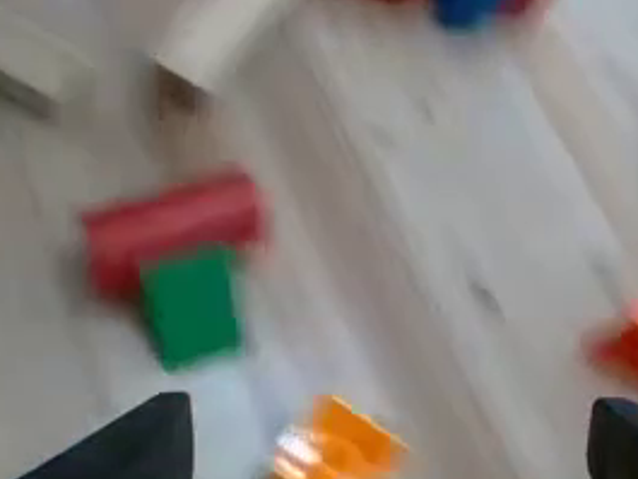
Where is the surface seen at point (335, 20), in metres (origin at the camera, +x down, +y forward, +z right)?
(-0.096, 0.354, 0.008)

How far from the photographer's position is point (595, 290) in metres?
0.322

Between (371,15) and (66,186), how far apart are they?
0.159 m

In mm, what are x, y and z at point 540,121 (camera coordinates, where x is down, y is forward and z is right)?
(-53, 357, 100)

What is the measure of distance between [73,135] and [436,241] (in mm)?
146

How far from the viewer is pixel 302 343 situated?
282 mm

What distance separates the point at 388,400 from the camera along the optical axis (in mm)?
279

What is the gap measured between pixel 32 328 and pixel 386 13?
210 mm

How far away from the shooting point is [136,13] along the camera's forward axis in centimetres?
33.1

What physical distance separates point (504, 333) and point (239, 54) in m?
0.152

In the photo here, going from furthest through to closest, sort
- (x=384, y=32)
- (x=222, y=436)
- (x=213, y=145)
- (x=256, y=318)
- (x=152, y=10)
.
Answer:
1. (x=384, y=32)
2. (x=152, y=10)
3. (x=213, y=145)
4. (x=256, y=318)
5. (x=222, y=436)

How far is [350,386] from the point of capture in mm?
278

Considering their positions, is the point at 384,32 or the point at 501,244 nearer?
the point at 501,244

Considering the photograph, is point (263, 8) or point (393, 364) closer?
point (393, 364)

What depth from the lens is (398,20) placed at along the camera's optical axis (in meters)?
0.364

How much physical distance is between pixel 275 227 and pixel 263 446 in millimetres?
84

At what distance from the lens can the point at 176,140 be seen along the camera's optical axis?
308mm

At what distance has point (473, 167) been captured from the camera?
0.336m

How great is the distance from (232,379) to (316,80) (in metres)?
0.137

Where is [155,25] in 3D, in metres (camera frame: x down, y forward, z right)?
(-0.088, 0.331, -0.068)

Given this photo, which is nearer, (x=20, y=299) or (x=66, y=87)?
(x=20, y=299)

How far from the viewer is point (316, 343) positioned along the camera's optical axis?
283mm

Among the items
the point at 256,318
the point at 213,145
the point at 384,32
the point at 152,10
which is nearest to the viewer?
the point at 256,318
